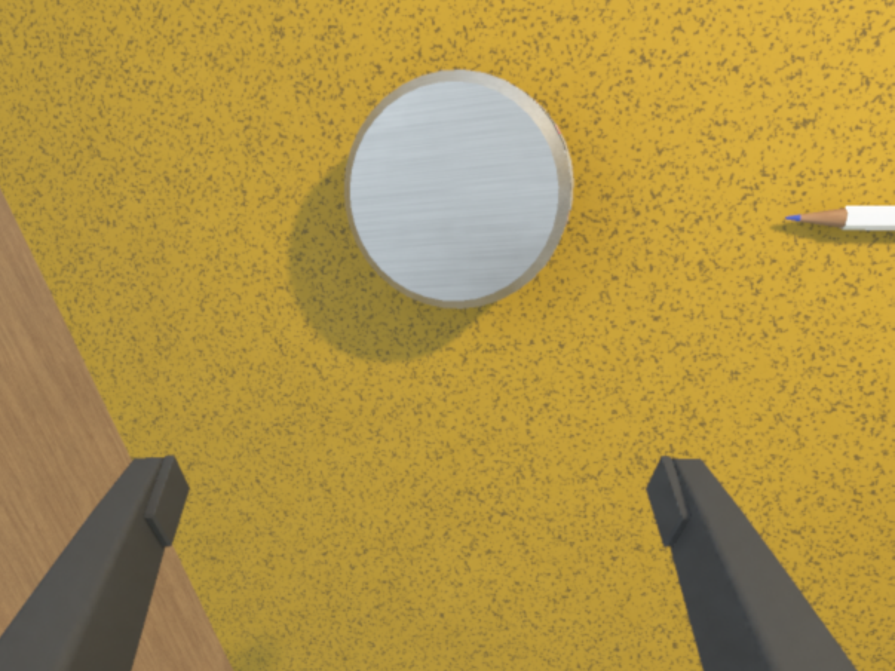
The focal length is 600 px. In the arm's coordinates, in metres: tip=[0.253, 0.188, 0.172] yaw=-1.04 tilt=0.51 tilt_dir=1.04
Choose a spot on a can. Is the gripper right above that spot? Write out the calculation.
Can: at (457, 189)
Where the gripper would land: (509, 302)
Offset right in the picture ≈ -0.016 m
Offset up in the picture ≈ 0.049 m
Picture right, in the arm's axes = (cos(yaw), sin(yaw)) = (cos(-1.04), sin(-1.04)) = (0.506, -0.862)
Picture up, in the arm's axes = (-sin(yaw), cos(yaw)) = (0.862, 0.506)
Move = offset right * picture right + offset up * picture up = -0.016 * (0.506, -0.862) + 0.049 * (0.862, 0.506) = (0.034, 0.039) m
New position = tip + move = (0.253, 0.188) + (0.034, 0.039) = (0.287, 0.227) m
Length of the move = sqrt(0.034^2 + 0.039^2) = 0.052 m
Lined up (within 0.02 m)? 0.052 >= 0.02, so no
